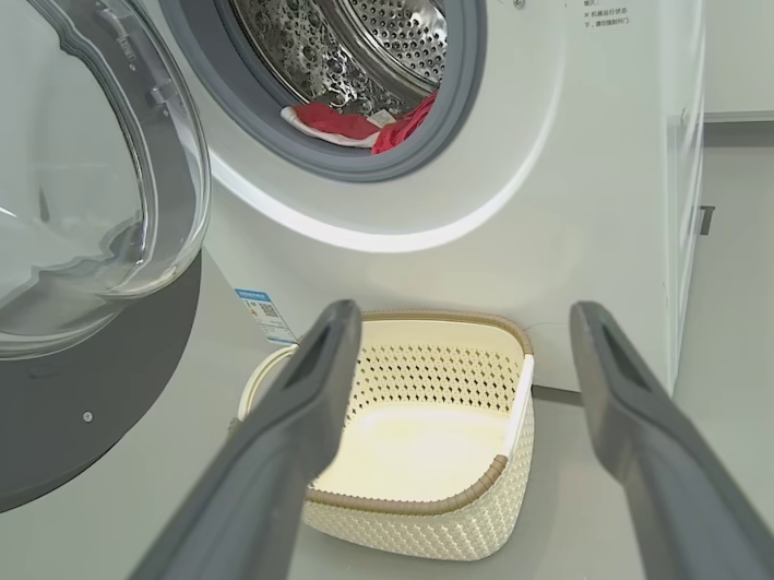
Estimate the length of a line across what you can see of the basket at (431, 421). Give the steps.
Real size ≈ 23.6 cm
Edges: (401, 553), (457, 314)
Apparent size = sqrt((457 - 401)^2 + (553 - 314)^2) = 245 px
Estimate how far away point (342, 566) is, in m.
0.513
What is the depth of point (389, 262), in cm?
55.7
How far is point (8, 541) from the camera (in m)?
0.642
